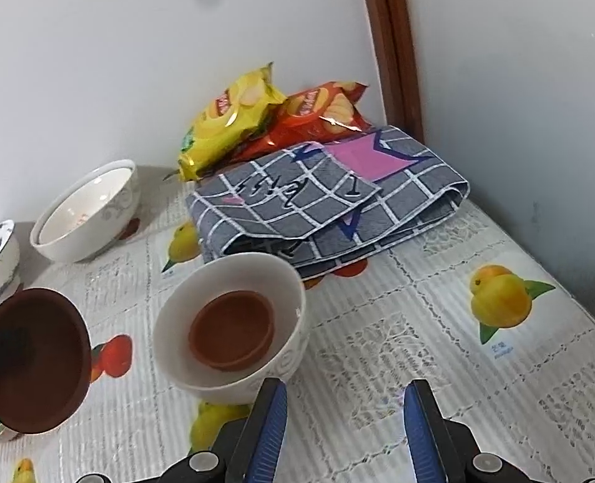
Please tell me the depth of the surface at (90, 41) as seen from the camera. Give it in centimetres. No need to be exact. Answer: Its depth is about 47 centimetres.
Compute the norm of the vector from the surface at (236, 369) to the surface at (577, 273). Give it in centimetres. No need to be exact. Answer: Just about 41 centimetres.
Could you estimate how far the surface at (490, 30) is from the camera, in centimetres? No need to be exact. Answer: That's 38 centimetres.
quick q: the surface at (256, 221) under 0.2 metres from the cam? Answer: No.
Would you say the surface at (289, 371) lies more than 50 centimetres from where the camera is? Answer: No.
